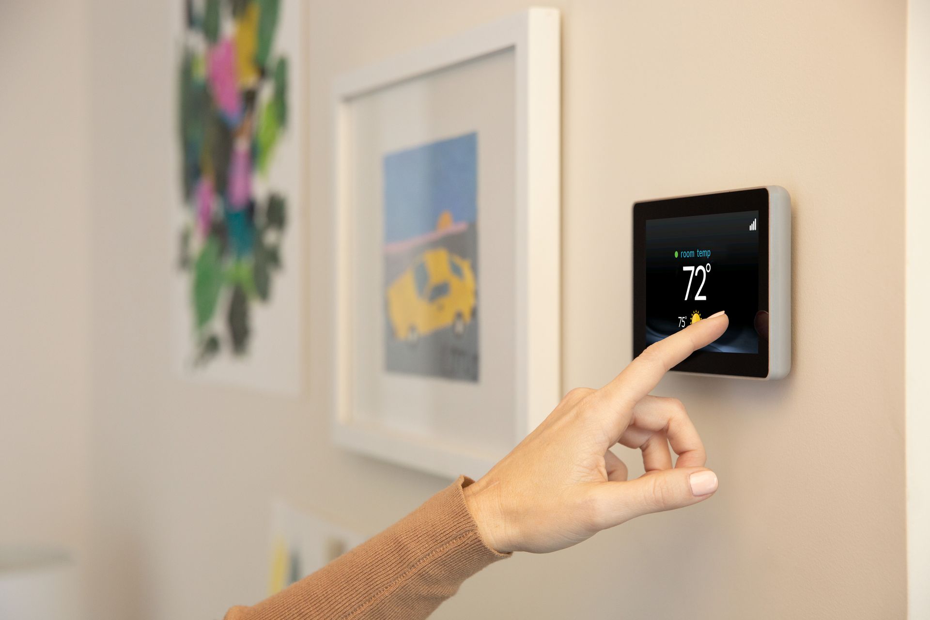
Report the point-to-point distance between the framed artwork near (448, 246) and the white picture frame near (525, 254).
Options: 329 mm | 531 mm | 127 mm | 205 mm
Answer: 127 mm
What is the longest measurement of the framed artwork near (448, 246)?
Options: 189 mm | 385 mm
Answer: 385 mm
I want to know how far the white picture frame near (525, 254) is from the camera.
Options: 940 mm | 1780 mm
Answer: 940 mm
